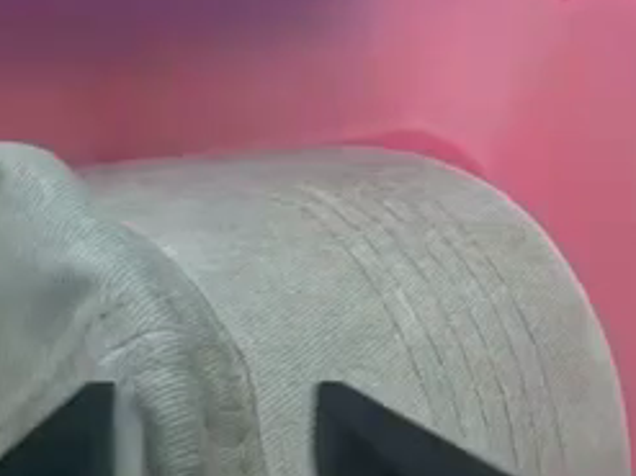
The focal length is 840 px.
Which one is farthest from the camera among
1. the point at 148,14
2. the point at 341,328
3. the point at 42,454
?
the point at 148,14

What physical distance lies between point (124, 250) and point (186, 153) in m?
0.10

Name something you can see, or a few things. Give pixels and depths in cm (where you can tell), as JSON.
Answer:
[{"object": "tan hat", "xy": [83, 369]}, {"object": "pink bin", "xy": [163, 45], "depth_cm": 18.3}]

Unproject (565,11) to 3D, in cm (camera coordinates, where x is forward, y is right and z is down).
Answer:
(17.7, 4.6, -4.4)

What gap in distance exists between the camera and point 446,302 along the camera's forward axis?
0.502 feet

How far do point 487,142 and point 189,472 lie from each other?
5.10 inches

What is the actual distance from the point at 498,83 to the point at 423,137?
0.089ft

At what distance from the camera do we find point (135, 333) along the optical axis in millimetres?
111

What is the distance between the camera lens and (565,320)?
157 mm

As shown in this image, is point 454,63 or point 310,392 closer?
point 310,392

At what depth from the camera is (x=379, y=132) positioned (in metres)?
0.22

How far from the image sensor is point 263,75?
200 millimetres

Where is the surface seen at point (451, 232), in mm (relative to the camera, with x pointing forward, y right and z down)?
(165, 24, -1)

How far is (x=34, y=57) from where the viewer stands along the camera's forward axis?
0.571ft

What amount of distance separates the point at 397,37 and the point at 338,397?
4.68 inches

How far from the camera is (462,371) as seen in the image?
0.15m

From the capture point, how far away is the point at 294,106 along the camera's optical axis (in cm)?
21.0

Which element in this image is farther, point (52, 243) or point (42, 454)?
point (52, 243)
